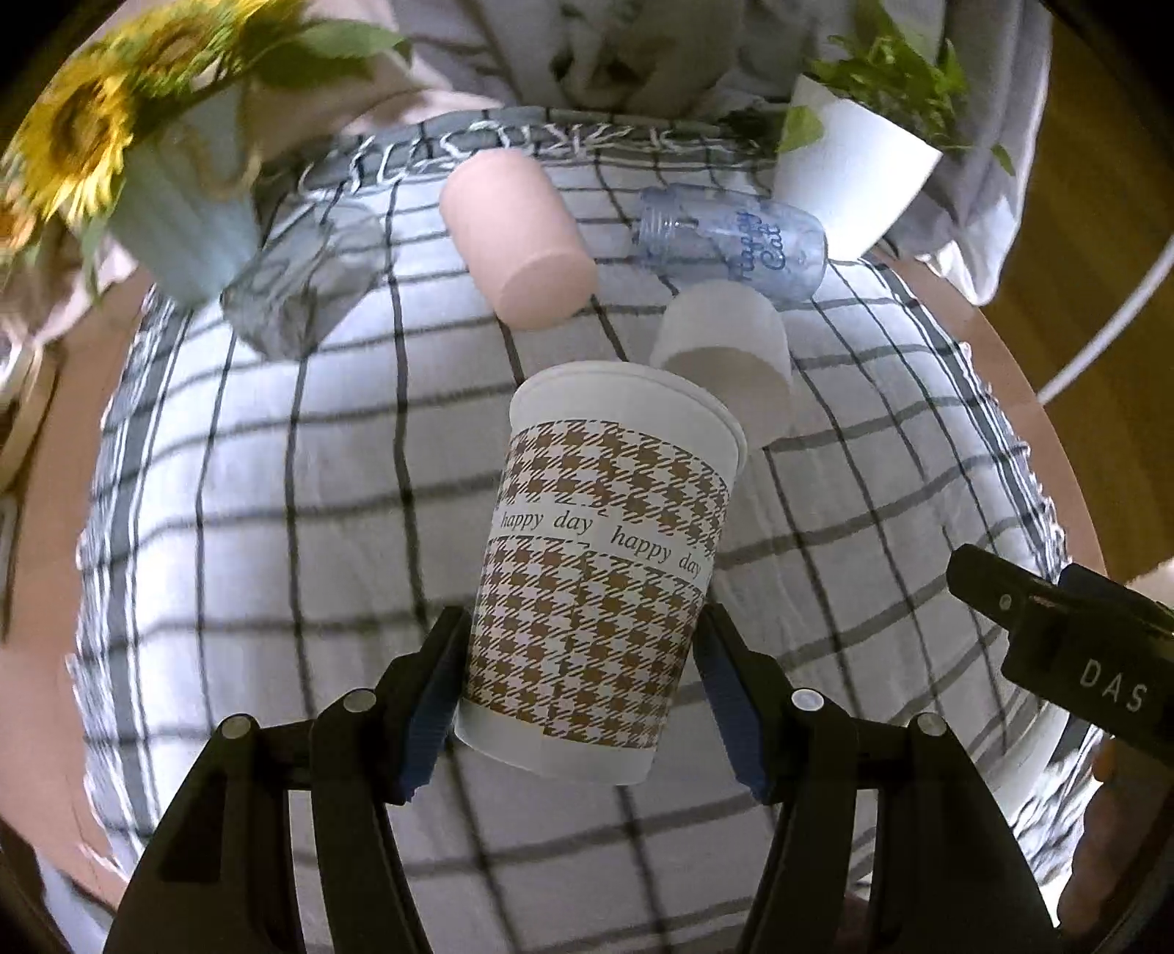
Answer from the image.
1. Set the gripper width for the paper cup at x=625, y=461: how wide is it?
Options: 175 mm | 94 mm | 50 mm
50 mm
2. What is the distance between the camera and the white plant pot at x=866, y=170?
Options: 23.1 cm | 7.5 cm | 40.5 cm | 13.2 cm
23.1 cm
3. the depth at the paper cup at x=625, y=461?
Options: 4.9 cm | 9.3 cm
9.3 cm
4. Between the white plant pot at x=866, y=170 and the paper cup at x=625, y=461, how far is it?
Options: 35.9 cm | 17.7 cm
35.9 cm
